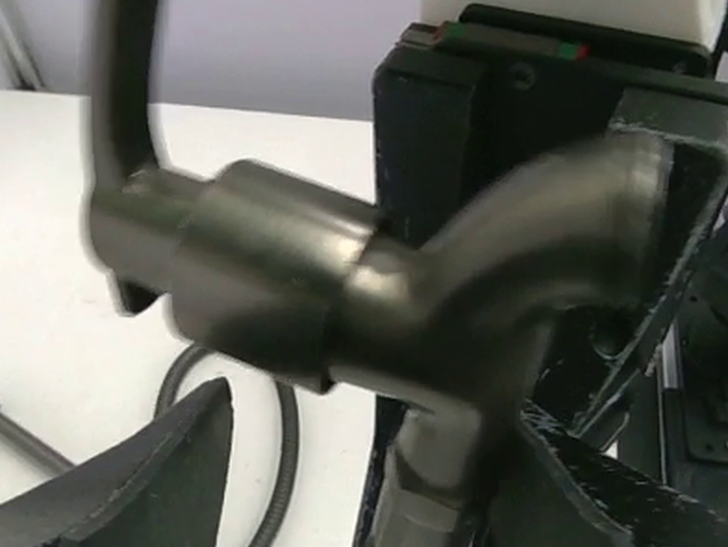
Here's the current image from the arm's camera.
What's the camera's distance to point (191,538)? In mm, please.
116mm

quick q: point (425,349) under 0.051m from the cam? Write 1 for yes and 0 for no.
0

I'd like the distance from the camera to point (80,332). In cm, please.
62.5cm

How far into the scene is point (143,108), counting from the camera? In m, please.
0.107m

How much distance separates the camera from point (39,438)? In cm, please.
56.0cm

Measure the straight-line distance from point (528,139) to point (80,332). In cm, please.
55.5cm

